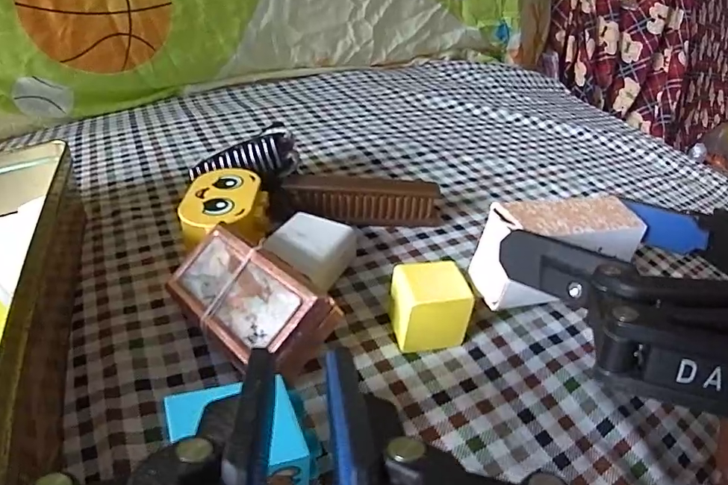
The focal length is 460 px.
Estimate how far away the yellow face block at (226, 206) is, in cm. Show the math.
Actual size ~ 4.7 cm
Edge pixels: (177, 213), (267, 202)
Size in the image = sqrt((267 - 177)**2 + (213 - 202)**2) = 91 px
Depth = focal length * actual size / size in the image = 460 * 4.7 / 91 = 23.8 cm
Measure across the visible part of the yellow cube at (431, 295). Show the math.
Actual size ~ 3.7 cm
Edge pixels: (429, 262), (435, 349)
Size in the image = sqrt((435 - 429)**2 + (349 - 262)**2) = 87 px
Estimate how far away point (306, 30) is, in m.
0.484
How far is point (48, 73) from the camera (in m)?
0.375
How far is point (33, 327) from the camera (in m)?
0.149
